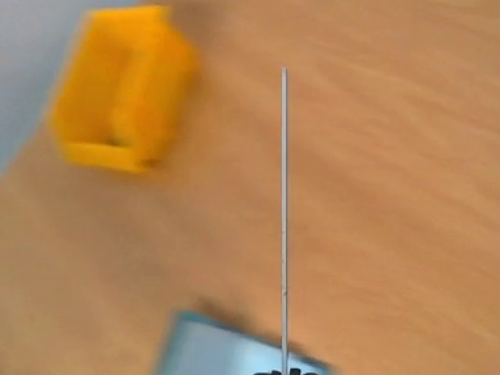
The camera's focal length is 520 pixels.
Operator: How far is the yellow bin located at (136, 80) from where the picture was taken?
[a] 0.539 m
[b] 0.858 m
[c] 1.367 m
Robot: a
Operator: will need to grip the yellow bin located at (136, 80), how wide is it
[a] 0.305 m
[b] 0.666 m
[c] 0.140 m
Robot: c
